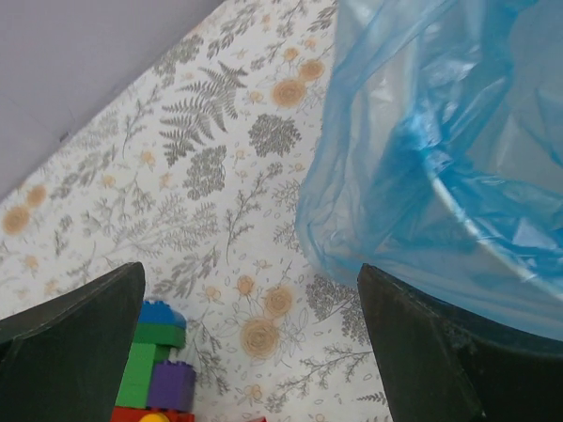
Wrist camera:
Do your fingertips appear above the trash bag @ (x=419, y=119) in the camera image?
no
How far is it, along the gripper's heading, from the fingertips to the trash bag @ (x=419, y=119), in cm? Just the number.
4.5
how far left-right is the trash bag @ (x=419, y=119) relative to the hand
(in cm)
6.6 to the right
